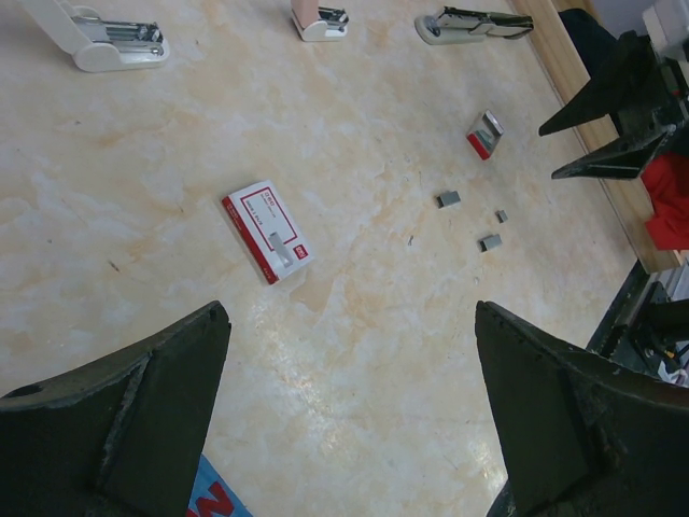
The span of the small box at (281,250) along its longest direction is 6.8 cm.
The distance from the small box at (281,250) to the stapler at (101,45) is 16.7 cm.
